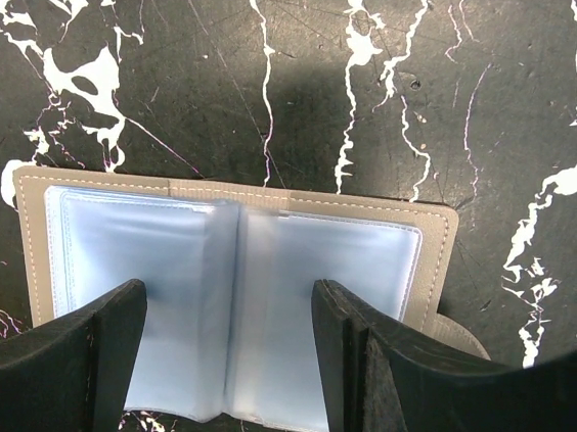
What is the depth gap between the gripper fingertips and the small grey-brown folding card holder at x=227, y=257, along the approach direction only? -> The small grey-brown folding card holder at x=227, y=257 is 0.8 cm ahead.
